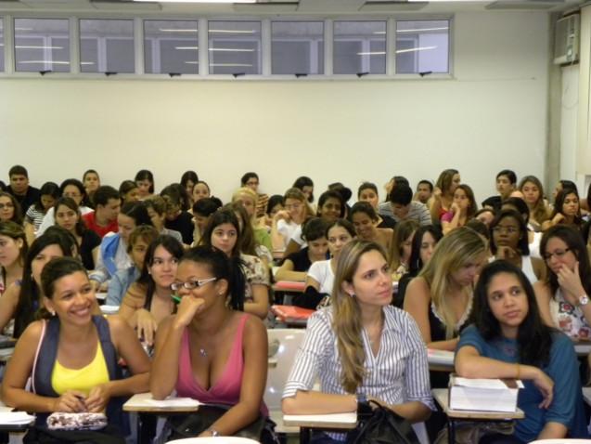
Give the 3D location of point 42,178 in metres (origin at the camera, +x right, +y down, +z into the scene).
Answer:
(-3.57, -0.61, 11.93)

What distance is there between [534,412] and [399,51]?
9.03 metres

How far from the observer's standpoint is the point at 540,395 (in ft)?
11.4

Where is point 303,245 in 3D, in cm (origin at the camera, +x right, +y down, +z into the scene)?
(7, 20, 720)

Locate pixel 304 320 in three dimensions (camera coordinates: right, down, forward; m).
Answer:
(0.06, 0.60, 5.11)

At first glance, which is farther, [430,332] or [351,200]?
[351,200]

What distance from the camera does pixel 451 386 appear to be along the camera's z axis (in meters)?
3.22

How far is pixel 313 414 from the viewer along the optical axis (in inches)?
125

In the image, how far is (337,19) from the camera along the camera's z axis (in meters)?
11.8

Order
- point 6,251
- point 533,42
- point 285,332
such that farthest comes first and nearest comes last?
point 533,42 > point 6,251 > point 285,332

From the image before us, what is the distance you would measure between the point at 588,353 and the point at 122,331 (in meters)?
2.22

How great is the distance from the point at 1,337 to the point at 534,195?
6565 mm

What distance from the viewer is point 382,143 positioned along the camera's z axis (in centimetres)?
1199

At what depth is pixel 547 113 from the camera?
11914 mm

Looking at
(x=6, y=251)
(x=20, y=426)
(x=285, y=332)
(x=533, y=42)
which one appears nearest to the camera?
(x=20, y=426)

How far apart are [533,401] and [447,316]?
93 centimetres

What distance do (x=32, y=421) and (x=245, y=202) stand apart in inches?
182

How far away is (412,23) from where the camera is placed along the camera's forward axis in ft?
38.9

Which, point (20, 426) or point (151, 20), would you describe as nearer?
point (20, 426)

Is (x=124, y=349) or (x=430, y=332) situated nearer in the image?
(x=124, y=349)

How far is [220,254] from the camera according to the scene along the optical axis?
3.66m

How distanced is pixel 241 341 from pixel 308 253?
3.09 meters

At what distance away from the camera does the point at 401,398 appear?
3.46m
